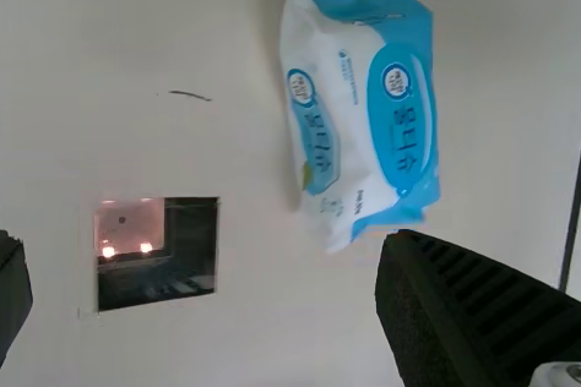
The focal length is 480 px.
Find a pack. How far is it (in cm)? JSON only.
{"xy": [365, 118], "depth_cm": 24.4}
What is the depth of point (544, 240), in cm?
44.6
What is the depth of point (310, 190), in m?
0.275
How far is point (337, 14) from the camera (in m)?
0.246
